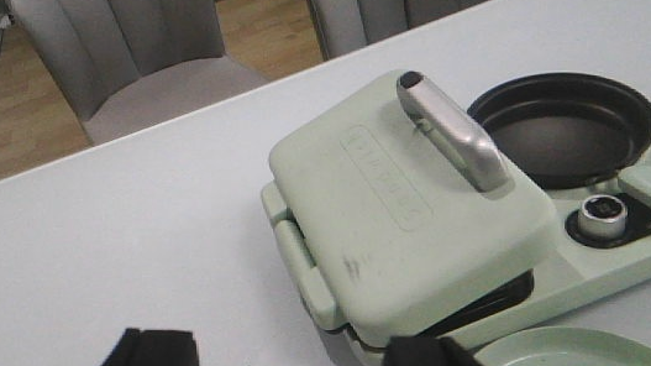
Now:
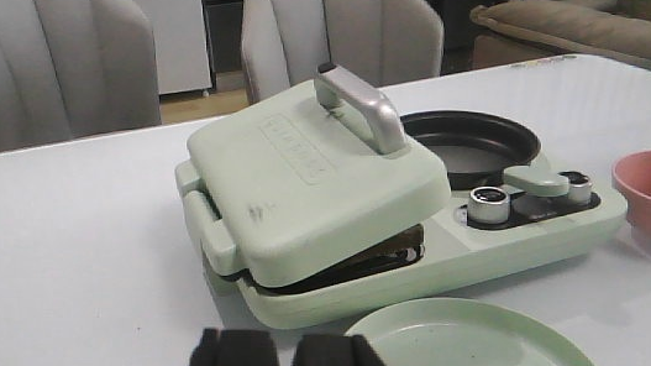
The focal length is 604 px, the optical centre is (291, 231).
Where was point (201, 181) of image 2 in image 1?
[290, 211]
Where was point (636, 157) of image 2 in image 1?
out of view
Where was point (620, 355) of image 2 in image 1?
out of view
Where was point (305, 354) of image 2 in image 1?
on the gripper
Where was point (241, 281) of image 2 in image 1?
[345, 333]
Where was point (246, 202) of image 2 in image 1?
[340, 251]
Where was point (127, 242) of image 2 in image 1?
[223, 258]
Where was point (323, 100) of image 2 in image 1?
[407, 109]
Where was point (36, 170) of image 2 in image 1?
[121, 169]
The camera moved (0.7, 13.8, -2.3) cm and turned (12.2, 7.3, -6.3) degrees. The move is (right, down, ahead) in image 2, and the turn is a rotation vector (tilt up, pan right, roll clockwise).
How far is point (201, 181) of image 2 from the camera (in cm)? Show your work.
In image 1: (290, 211)
Lens distortion: small
With the camera's turn undone = (290, 211) rotated by (-12.2, -7.3, 6.3) degrees = (207, 337)
Shift in y = 337 - 181 = 156 px
Pixels from centre = 337 - 231 = 106 px
Depth = (focal length * move down - pixels from centre * move ahead) / shift = (604 * 13.8 - 106 * (-2.3)) / 156 = (8335.2 - (-243.8)) / 156 = 8579 / 156 = 55.0 cm
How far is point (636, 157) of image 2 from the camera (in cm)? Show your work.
In image 1: out of view, so can't triangulate
Depth: about 61.3 cm
